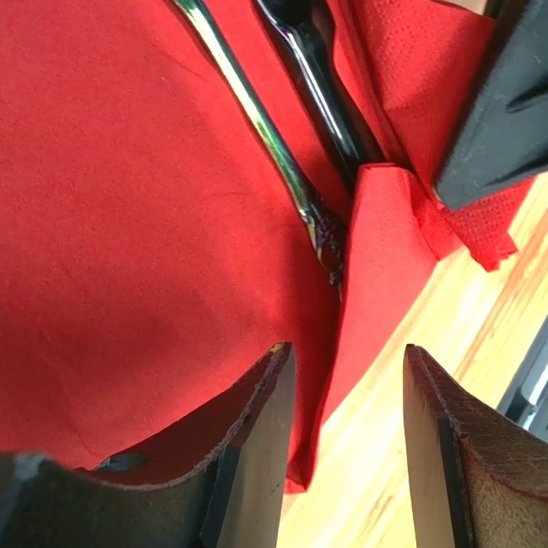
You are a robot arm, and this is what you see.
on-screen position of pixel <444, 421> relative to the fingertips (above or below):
below
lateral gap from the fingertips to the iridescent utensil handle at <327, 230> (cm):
0.7 to the left
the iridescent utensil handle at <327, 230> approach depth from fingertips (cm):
4.2
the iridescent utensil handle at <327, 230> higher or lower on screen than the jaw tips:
higher
